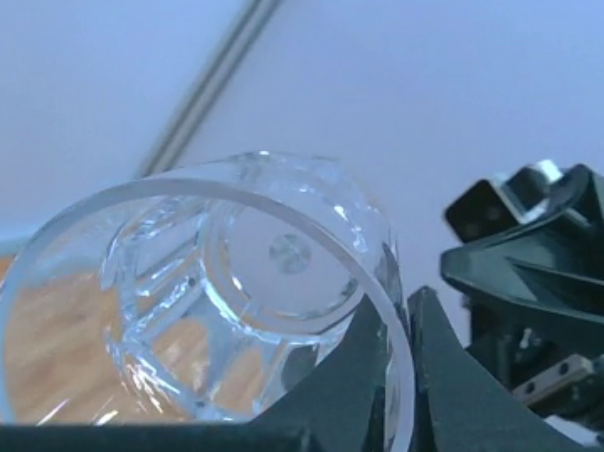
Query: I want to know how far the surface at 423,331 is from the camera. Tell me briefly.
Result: 4.6 in.
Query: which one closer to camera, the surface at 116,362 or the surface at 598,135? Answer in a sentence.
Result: Pretty sure it's the surface at 116,362.
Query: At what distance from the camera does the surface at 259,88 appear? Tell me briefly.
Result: About 34.9 in from the camera.
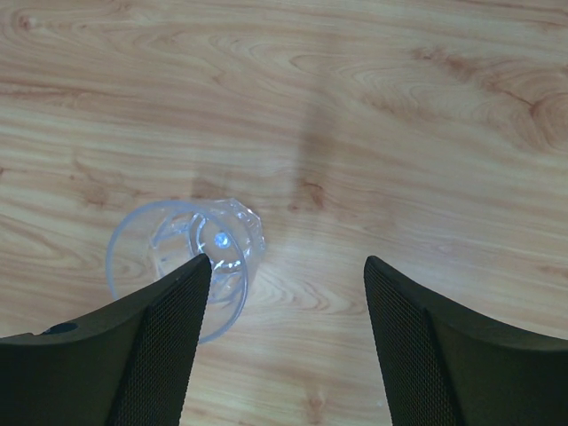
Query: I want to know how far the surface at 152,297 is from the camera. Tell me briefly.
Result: 3.7 in.
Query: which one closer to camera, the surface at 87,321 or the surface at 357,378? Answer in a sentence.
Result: Pretty sure it's the surface at 87,321.
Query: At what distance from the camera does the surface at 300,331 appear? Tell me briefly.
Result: About 11.1 in from the camera.
